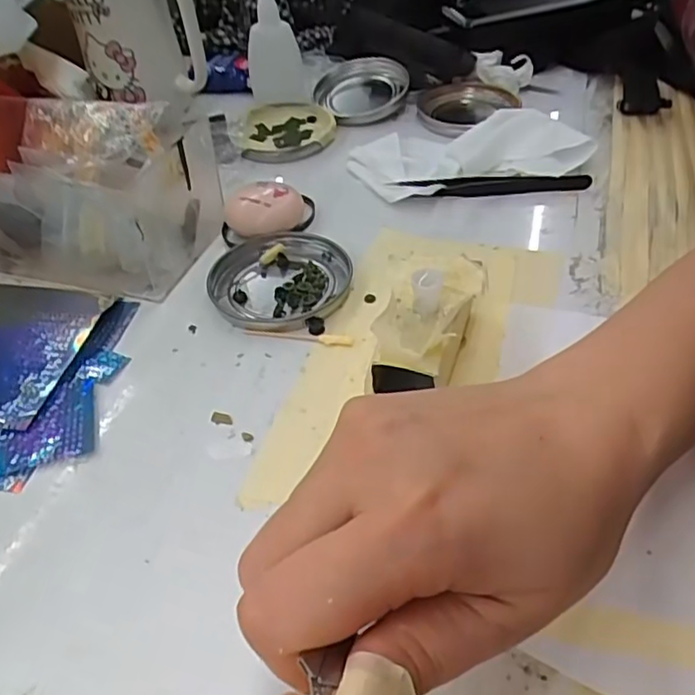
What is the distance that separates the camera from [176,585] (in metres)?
0.24

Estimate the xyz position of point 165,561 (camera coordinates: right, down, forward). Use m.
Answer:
(-0.070, 0.082, 0.244)

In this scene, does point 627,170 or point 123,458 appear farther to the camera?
point 627,170

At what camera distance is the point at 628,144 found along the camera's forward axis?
43.9 cm

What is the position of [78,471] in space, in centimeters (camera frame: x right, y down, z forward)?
(-11.8, 5.4, 27.8)

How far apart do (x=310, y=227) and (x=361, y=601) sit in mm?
316

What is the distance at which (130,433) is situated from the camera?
0.954ft

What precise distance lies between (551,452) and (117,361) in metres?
0.23

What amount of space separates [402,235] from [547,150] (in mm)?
124

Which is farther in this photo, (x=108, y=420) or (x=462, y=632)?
(x=108, y=420)

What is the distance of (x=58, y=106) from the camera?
1.275 ft

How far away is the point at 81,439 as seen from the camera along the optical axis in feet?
0.94

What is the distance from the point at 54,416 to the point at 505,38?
46.6 centimetres

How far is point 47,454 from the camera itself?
0.930ft

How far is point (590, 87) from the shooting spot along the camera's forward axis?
0.52 m

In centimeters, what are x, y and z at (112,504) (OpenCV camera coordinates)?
(-9.7, 6.5, 26.3)

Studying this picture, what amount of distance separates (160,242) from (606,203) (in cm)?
27.1

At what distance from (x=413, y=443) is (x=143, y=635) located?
0.14m

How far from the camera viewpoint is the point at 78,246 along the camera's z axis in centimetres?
35.2

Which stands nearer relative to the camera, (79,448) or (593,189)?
(79,448)

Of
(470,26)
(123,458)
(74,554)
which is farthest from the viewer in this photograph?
(470,26)

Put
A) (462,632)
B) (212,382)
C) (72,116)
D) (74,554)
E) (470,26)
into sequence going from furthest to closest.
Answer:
(470,26)
(72,116)
(212,382)
(74,554)
(462,632)

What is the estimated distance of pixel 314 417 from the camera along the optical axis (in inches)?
11.47
